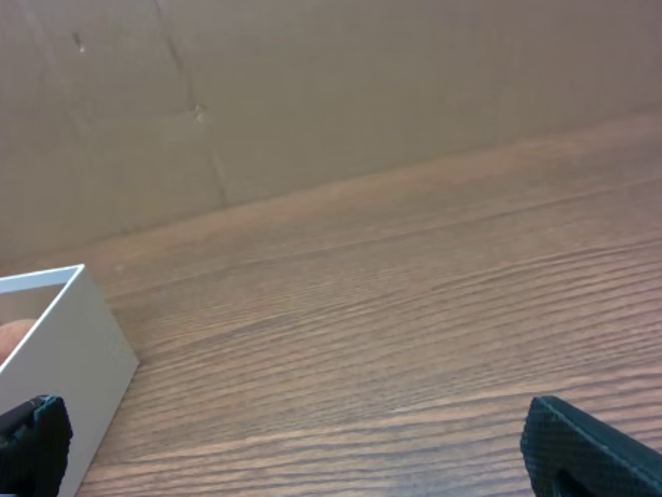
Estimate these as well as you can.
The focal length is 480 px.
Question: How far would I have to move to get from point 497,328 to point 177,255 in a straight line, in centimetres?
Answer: 35.4 cm

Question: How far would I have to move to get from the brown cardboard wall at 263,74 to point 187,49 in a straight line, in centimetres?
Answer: 8.8 cm

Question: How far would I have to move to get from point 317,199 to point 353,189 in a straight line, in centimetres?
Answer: 4.5 cm

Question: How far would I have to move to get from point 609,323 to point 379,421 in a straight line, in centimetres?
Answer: 16.8 cm

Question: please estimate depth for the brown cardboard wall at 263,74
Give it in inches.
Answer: 21.6 in

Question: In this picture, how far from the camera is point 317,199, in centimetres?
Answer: 59.1 cm

